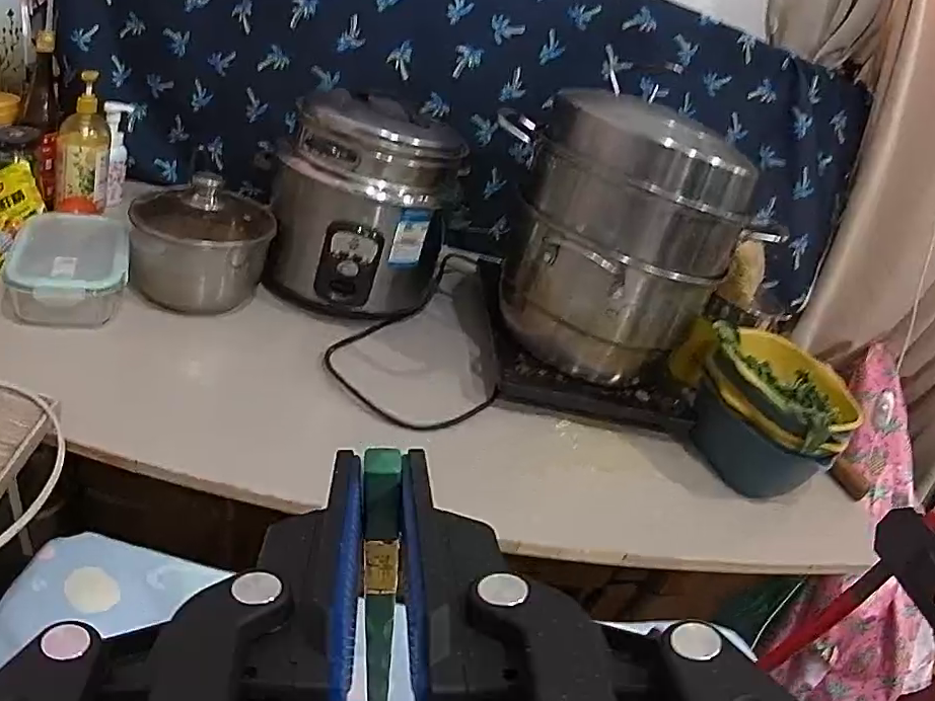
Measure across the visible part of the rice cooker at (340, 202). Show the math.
Actual span ≈ 22.2 cm
Opposite edges: (274, 185), (444, 230)
Apparent span = √((444 − 274)² + (230 − 185)²) = 176 px
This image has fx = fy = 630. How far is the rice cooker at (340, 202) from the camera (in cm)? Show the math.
Distance from the camera = focal length × actual span / apparent span = 630 × 22.2 / 176 = 79.5 cm
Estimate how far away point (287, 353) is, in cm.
72.3
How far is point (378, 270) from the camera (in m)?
0.77
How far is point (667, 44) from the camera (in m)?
0.86
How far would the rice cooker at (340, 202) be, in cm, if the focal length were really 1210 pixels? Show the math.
Distance from the camera = focal length × actual span / apparent span = 1210 × 22.2 / 176 = 152.6 cm
